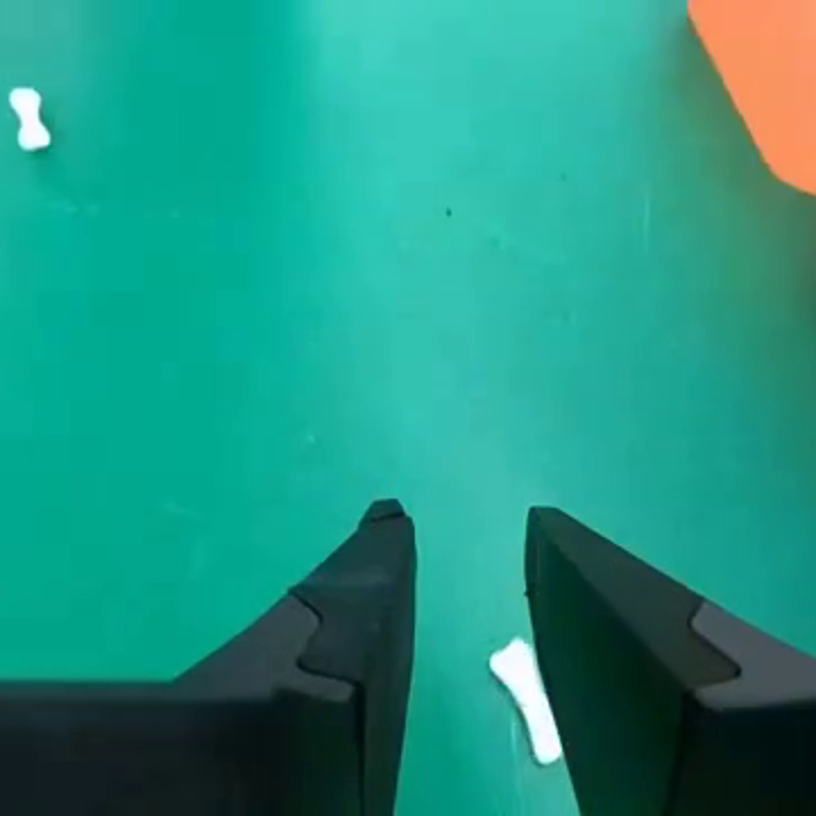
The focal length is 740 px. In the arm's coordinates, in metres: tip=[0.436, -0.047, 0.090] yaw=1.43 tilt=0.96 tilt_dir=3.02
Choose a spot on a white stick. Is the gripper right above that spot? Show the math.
White stick: at (527, 701)
Going straight down, the gripper lands at: (451, 673)
Gap right in the picture ~ 0.017 m
Gap up in the picture ~ -0.007 m
Picture right, in the arm's axes = (cos(yaw), sin(yaw)) = (cos(1.43), sin(1.43)) = (0.140, 0.990)
Picture up, in the arm's axes = (-sin(yaw), cos(yaw)) = (-0.990, 0.140)
Move = gap right * picture right + gap up * picture up = 0.017 * (0.140, 0.990) + (-0.007) * (-0.990, 0.140) = (0.009, 0.016) m
Goal = tip + move = (0.436, -0.047) + (0.009, 0.016) = (0.445, -0.031) m
Length of the move = sqrt(0.009**2 + 0.016**2) = 0.018 m
Lined up (within 0.02 m)? 0.018 < 0.02, so yes
